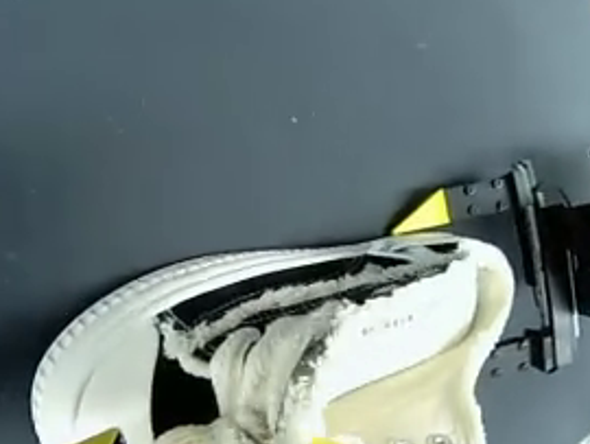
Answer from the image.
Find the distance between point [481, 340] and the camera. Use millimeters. 249 mm or so.
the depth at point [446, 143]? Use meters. Close to 0.304 m.
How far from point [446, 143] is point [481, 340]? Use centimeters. Straight line: 13.2 cm.
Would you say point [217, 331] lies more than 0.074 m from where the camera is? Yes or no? yes
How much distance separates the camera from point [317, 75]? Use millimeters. Approximately 255 mm.
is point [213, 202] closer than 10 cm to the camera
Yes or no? no
